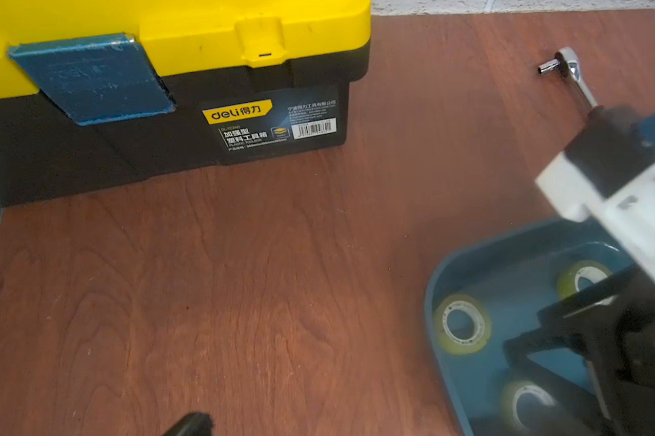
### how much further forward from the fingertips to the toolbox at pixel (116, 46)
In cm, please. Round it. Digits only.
16

